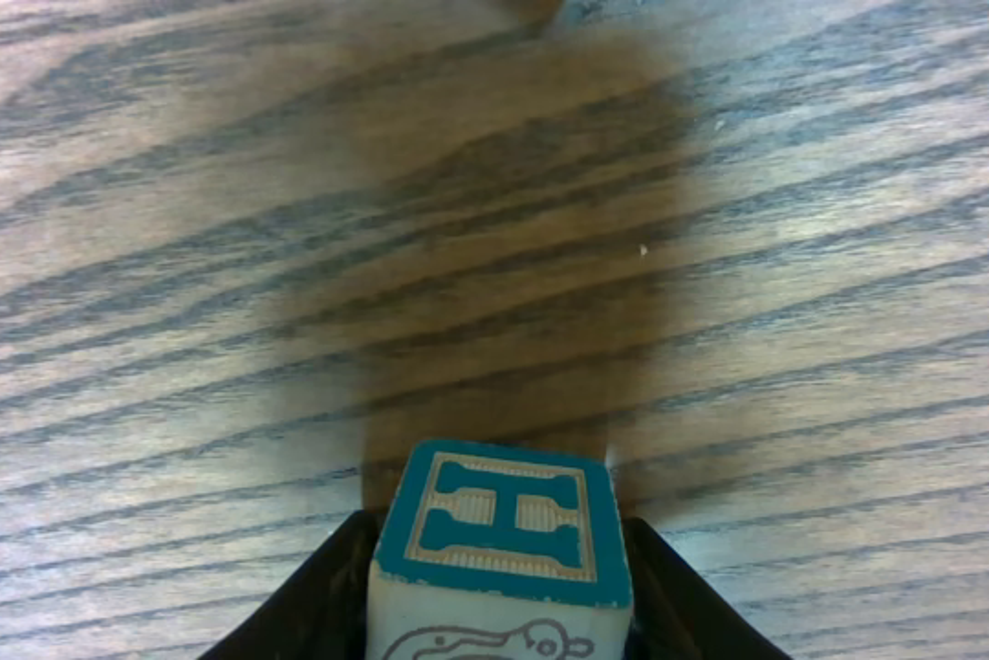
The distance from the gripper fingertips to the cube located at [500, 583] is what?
Roughly 2.9 centimeters.

